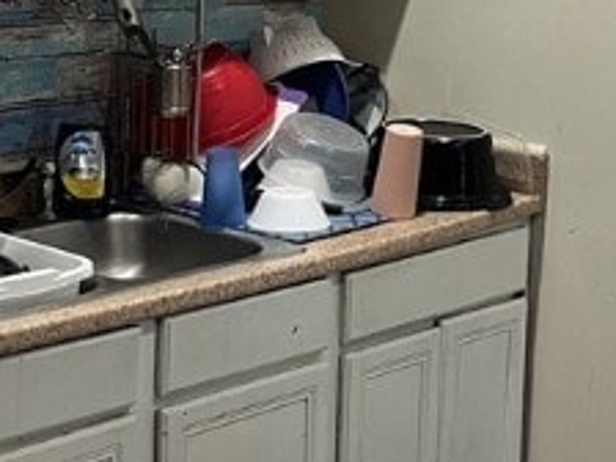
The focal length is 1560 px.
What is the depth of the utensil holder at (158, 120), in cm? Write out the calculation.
Opposite edges: (136, 47), (136, 177)
Real size ~ 25.6 cm
Apparent size = 177 - 47 = 130 px
Depth = focal length * real size / apparent size = 1560 * 25.6 / 130 = 307.2 cm
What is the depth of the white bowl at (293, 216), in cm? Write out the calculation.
Opposite edges: (247, 220), (329, 220)
Real size ~ 15.3 cm
Apparent size = 329 - 247 = 82 px
Depth = focal length * real size / apparent size = 1560 * 15.3 / 82 = 291.1 cm
